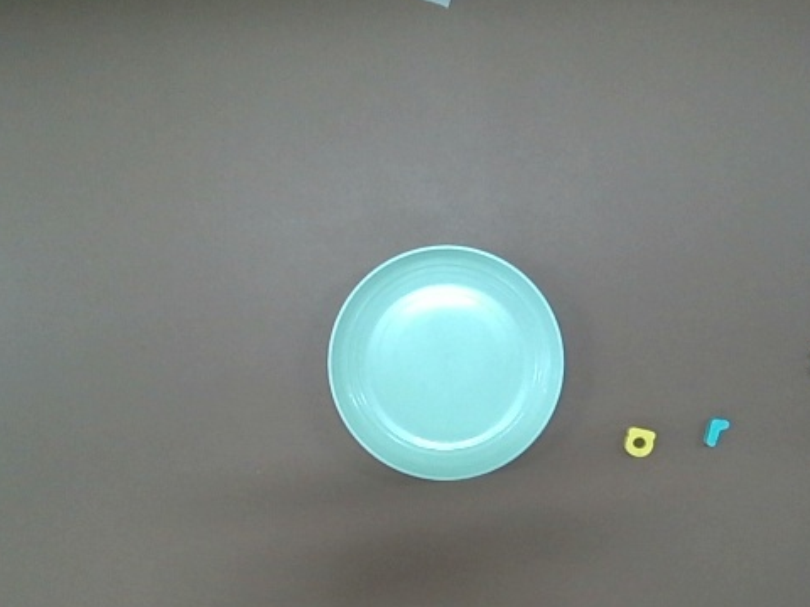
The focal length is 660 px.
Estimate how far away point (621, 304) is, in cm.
56.7
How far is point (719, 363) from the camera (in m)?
0.573
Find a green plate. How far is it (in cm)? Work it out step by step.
Position in the image: (448, 363)
Edges: (329, 363), (562, 363)
Apparent size = 562 - 329 = 233 px
True size ≈ 19.5 cm
Distance = focal length * true size / apparent size = 660 * 19.5 / 233 = 55.2 cm
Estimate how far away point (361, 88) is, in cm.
54.4
